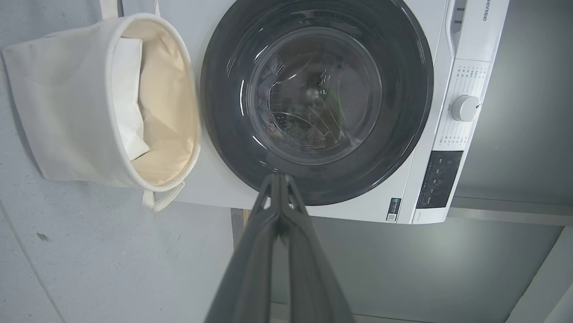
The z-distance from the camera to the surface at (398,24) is 15 inches.
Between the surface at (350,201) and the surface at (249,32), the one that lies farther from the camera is the surface at (350,201).
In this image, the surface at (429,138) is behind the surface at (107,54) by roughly 8 inches.
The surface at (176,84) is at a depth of 19 inches.
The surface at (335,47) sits 18 inches from the camera.
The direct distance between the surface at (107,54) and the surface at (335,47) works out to 16 inches.
